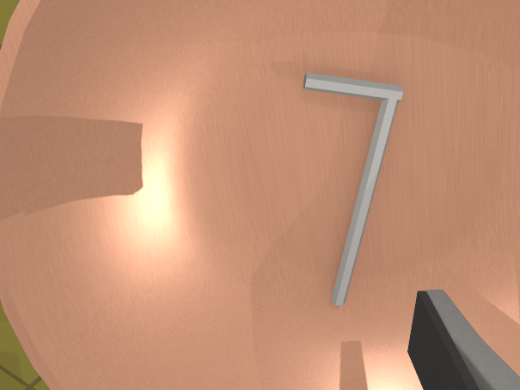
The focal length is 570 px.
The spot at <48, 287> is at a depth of 136mm.
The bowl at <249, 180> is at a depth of 170mm.
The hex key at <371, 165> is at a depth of 164mm.
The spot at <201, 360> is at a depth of 172mm.
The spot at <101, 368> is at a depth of 149mm.
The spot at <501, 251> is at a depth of 182mm.
